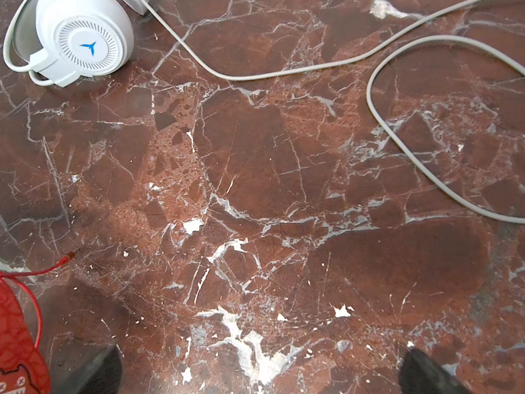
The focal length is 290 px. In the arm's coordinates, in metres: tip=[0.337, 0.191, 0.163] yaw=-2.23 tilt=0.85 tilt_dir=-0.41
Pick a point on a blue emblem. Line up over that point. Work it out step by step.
Blue emblem: at (90, 46)
Going straight down, the gripper lands at: (305, 329)
Gap right in the picture ~ -0.222 m
Gap up in the picture ~ 0.282 m
Picture right, in the arm's axes = (cos(yaw), sin(yaw)) = (cos(-2.23), sin(-2.23)) = (-0.612, -0.790)
Picture up, in the arm's axes = (-sin(yaw), cos(yaw)) = (0.790, -0.612)
Move = gap right * picture right + gap up * picture up = -0.222 * (-0.612, -0.790) + 0.282 * (0.790, -0.612) = (0.359, 0.003) m
Target = tip + move = (0.337, 0.191) + (0.359, 0.003) = (0.696, 0.194) m
Distance to move = sqrt(0.359**2 + 0.003**2) = 0.359 m
Lined up before moving (within 0.02 m)? 0.359 >= 0.02, so no
